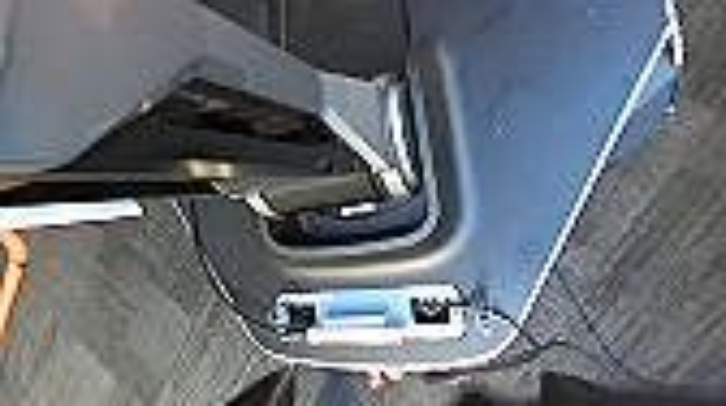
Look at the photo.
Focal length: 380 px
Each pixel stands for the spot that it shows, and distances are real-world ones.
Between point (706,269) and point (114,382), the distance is 54 inches.
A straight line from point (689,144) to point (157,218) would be 43 inches long.
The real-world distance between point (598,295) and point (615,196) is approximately 7 inches.
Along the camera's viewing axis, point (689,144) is 22 inches out.
